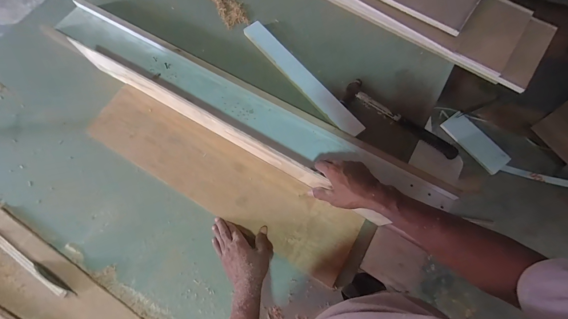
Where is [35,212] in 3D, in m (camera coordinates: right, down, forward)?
(-0.600, 0.129, 0.614)

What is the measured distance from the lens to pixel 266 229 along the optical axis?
573 millimetres

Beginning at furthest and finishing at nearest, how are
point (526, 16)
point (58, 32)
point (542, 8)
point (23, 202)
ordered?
point (542, 8), point (58, 32), point (526, 16), point (23, 202)

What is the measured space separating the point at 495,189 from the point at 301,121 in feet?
4.63

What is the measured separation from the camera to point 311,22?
865 mm

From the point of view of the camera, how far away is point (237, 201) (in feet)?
1.97

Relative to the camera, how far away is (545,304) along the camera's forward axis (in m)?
0.26

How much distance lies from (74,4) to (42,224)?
695 millimetres

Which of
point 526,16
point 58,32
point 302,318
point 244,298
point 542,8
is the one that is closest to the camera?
point 244,298

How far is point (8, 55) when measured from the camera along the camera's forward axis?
0.78m

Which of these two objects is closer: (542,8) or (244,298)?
(244,298)

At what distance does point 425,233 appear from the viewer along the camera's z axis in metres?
0.39

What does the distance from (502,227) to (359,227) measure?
1369 mm

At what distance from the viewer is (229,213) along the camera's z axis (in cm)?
59.1

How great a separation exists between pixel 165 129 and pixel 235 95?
207 mm

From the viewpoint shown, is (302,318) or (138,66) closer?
(302,318)

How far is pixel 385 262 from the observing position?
1.852 feet

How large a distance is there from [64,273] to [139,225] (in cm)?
17.3

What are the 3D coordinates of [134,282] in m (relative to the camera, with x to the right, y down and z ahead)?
(-0.328, 0.271, 0.559)

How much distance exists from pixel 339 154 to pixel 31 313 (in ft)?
2.46

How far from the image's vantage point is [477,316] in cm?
119.2

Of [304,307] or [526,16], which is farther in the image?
[526,16]

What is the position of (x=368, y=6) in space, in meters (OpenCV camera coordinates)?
(0.249, -0.452, 0.750)
